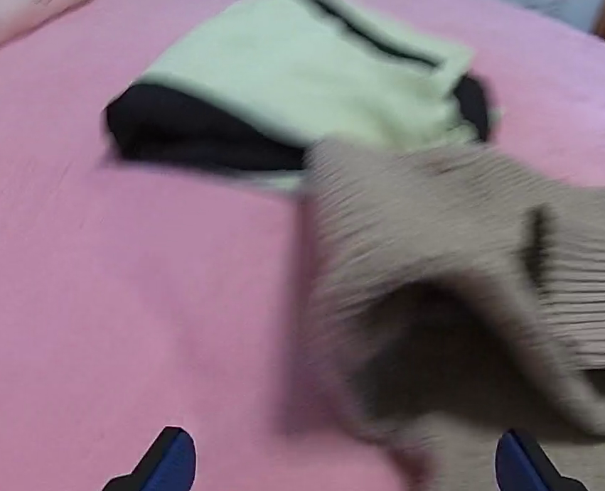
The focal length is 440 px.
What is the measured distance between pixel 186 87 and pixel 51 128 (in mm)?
143

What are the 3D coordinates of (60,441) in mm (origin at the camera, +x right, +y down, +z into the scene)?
(-99, 72, 141)

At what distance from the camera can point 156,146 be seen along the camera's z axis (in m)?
0.254

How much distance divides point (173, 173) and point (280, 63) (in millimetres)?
121

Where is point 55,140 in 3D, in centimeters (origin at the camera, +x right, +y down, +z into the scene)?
(-19.3, -8.9, 29.7)

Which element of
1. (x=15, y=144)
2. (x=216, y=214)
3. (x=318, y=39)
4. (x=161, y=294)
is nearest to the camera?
(x=161, y=294)

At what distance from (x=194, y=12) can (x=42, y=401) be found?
1.943 ft

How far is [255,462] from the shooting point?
0.145 metres

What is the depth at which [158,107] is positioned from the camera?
0.814 feet

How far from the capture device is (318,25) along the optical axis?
38.4cm

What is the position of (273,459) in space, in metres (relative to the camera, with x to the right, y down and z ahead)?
(-0.012, 0.078, 0.147)

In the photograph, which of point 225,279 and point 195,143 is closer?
point 225,279

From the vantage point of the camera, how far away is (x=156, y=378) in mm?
166

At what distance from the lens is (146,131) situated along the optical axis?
25.0 cm

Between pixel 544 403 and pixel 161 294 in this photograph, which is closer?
pixel 544 403

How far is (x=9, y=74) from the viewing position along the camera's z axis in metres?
0.413

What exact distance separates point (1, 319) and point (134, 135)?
5.19 inches

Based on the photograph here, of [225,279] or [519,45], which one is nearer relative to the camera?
[225,279]

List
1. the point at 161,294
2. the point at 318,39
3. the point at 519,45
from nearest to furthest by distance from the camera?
the point at 161,294
the point at 318,39
the point at 519,45

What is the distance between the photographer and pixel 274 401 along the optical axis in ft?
0.539

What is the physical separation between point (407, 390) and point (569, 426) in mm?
75

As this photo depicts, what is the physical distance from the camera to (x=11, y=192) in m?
0.250

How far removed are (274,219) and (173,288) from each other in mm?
69
